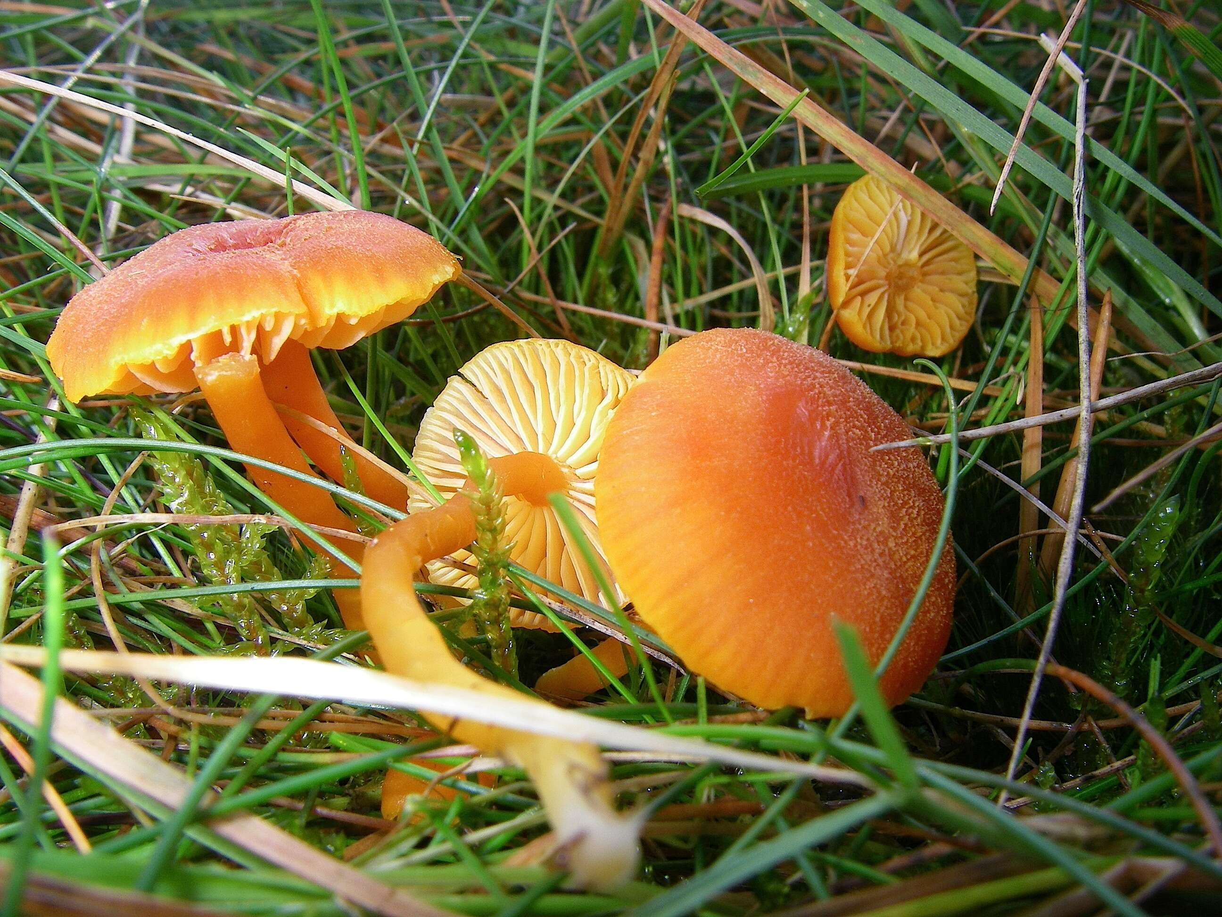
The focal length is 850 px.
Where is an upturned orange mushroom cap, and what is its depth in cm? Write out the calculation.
Position in the image: (256, 335)
Edge pixels: (46, 346), (457, 273)
Size in the image = √((457 − 46)² + (346 − 273)²) = 417 px
Real size ≈ 3.1 cm
Depth = focal length × real size ÷ size in the image = 850 × 3.1 ÷ 417 = 6.3 cm
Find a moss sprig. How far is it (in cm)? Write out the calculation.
Position in the image: (489, 554)
Edge pixels: (467, 434), (506, 671)
Size in the image = √((506 − 467)² + (671 − 434)²) = 240 px
Real size ≈ 1.8 cm
Depth = focal length × real size ÷ size in the image = 850 × 1.8 ÷ 240 = 6.4 cm
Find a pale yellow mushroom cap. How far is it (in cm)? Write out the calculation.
Position in the image: (525, 420)
Edge pixels: (523, 626), (531, 340)
Size in the image = √((531 − 523)² + (626 − 340)²) = 286 px
Real size ≈ 2.6 cm
Depth = focal length × real size ÷ size in the image = 850 × 2.6 ÷ 286 = 7.7 cm
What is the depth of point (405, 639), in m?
0.051
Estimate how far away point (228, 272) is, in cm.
6.0
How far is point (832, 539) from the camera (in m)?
0.059
